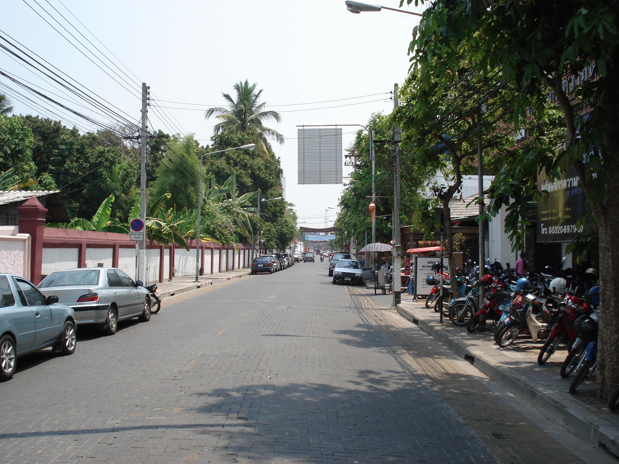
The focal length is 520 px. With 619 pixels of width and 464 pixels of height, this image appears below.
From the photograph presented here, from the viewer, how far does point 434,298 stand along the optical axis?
1728 centimetres

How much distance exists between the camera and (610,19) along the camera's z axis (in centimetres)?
487

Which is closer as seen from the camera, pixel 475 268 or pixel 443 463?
pixel 443 463

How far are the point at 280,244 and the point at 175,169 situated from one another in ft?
124

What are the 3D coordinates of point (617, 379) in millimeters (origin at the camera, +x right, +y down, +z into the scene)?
(3505, 1678, 5895)

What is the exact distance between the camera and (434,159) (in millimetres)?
13953

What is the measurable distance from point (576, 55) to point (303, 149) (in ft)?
44.5

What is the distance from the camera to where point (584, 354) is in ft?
22.0

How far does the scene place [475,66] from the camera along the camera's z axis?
23.0 feet

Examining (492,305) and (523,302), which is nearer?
(523,302)

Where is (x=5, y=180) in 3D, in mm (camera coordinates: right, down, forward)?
(-14702, -2511, 25047)

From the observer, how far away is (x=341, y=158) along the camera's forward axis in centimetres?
1852

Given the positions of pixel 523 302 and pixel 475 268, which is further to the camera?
pixel 475 268

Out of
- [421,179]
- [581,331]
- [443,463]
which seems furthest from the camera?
[421,179]

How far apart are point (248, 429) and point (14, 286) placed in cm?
488

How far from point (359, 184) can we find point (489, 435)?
2968 centimetres

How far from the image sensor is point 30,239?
15188 mm

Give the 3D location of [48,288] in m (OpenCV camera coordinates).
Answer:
(-5.61, 1.22, 11.17)

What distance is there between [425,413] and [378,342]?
496 cm

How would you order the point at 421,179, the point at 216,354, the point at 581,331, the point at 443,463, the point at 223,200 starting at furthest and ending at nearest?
1. the point at 223,200
2. the point at 421,179
3. the point at 216,354
4. the point at 581,331
5. the point at 443,463

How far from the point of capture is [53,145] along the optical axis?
39625mm

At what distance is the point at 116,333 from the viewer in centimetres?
1195

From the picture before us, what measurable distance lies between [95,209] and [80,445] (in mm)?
37610
